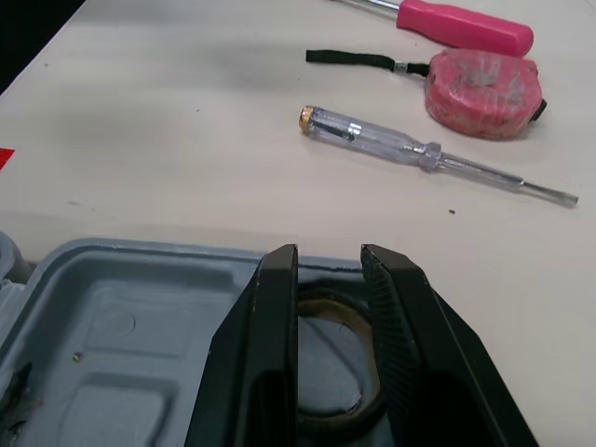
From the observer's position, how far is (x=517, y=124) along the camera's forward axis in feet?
0.556

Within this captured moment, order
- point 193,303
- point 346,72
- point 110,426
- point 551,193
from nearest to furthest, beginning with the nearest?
point 110,426 < point 193,303 < point 551,193 < point 346,72

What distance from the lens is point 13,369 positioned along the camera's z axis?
99mm

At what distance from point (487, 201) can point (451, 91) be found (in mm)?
63

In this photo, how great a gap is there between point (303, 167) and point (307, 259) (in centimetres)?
5.9

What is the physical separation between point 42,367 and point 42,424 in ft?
0.054

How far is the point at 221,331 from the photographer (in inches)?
2.68

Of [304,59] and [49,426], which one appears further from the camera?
[304,59]

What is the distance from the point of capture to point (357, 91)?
19.2 centimetres

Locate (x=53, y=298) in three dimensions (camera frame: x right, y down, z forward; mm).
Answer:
(-74, 23, 110)

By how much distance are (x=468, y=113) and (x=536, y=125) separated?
40 millimetres

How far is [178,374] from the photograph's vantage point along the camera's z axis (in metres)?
0.103

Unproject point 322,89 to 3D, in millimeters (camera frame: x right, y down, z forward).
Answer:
(15, -72, 192)

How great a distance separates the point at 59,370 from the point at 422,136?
0.170 meters

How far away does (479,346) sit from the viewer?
0.063m

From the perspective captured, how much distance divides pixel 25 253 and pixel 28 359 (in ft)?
0.145

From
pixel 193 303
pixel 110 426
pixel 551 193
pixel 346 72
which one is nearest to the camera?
pixel 110 426

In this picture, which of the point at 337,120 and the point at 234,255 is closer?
the point at 234,255

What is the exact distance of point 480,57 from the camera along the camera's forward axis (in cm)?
18.9

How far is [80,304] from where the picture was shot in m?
0.115

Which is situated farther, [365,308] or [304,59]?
[304,59]

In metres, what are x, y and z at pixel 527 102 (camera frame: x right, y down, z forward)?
(0.110, -0.057, 0.167)

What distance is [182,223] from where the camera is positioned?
0.138 meters
